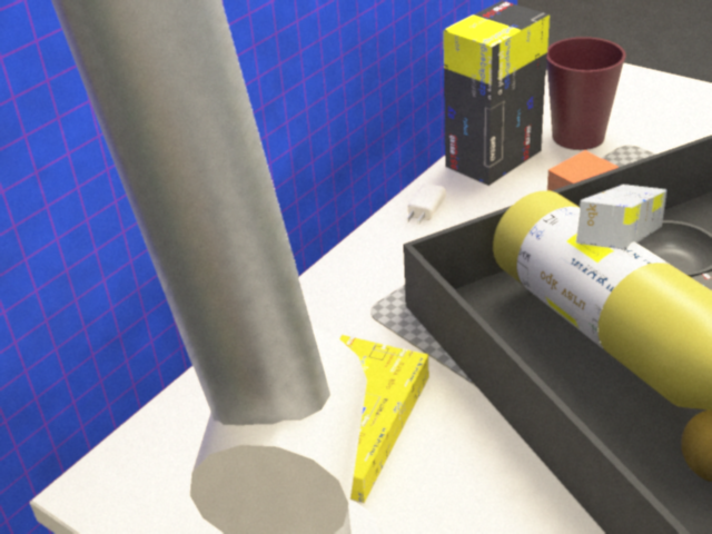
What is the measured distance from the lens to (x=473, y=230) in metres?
0.928

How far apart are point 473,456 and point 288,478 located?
27.5 centimetres

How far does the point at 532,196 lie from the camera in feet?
2.952

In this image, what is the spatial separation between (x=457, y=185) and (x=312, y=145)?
0.564 ft

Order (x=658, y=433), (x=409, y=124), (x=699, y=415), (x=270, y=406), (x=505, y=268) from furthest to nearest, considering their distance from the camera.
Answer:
(x=409, y=124) > (x=505, y=268) > (x=658, y=433) > (x=699, y=415) > (x=270, y=406)

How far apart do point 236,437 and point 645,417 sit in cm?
40.2

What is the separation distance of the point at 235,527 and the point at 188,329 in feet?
0.466

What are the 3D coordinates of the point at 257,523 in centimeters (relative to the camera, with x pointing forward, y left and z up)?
(58.6, 5.9, -15.4)

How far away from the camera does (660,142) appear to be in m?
1.161

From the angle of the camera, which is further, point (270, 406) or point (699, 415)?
point (699, 415)

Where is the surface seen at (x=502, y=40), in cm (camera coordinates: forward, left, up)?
(101.5, -15.2, 23.5)

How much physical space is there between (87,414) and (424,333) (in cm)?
33.5

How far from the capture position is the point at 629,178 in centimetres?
98.9

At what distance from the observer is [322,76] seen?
107.5cm

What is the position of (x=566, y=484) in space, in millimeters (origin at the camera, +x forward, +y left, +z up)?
(757, -163, -168)

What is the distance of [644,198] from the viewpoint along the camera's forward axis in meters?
0.859

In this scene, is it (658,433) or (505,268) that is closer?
(658,433)

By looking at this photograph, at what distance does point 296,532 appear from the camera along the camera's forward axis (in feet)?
1.927

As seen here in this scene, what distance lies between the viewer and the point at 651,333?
0.739 meters

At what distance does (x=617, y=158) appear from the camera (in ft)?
3.723

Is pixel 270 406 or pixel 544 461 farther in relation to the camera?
pixel 544 461

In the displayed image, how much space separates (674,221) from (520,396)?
0.310m

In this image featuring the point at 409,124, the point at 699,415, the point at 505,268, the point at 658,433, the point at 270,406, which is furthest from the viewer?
the point at 409,124
